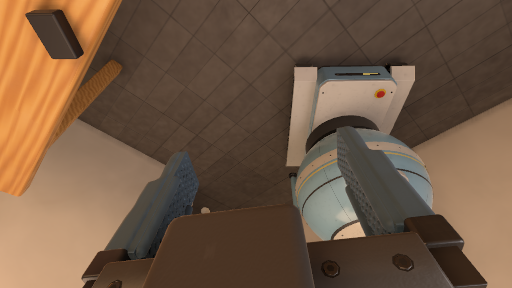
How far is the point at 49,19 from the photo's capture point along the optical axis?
355 mm

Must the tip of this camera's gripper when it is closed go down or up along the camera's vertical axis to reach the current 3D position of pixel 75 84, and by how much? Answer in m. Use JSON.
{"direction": "up", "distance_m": 0.125}

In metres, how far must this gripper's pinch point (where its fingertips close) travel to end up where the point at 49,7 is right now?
0.44

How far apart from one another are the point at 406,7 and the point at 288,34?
1.632 ft

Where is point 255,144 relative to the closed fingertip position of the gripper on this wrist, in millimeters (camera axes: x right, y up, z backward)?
(-8, 6, -1409)

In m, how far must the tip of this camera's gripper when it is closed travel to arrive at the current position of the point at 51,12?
0.41

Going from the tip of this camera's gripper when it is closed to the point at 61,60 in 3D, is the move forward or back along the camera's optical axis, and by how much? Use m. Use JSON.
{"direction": "forward", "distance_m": 0.266}

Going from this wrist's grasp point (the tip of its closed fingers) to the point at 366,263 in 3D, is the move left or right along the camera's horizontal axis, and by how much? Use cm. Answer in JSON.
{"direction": "right", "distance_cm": 2.4}

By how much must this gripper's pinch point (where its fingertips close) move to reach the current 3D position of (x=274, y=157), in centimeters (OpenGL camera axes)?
(12.2, -8.4, -148.8)

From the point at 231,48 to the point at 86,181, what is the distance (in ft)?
3.45

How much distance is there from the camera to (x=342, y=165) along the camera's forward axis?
0.14 metres

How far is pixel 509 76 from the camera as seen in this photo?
3.960ft

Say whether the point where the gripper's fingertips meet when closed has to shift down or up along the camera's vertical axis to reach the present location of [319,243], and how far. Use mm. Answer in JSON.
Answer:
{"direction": "down", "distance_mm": 19}

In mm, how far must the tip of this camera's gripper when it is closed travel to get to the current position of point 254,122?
1293

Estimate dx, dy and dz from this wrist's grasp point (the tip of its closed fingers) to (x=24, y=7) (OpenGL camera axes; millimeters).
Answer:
(-359, 218, -209)

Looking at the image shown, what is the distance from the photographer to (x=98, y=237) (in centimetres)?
120.7

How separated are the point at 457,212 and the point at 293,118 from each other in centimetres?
94.6

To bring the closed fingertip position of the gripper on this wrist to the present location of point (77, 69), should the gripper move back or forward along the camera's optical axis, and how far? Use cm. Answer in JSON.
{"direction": "forward", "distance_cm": 27.9}

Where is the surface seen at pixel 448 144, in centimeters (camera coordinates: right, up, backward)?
(112.6, -0.3, -140.4)

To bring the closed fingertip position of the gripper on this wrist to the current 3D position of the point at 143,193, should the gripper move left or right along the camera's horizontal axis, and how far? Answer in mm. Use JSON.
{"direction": "left", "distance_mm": 62}
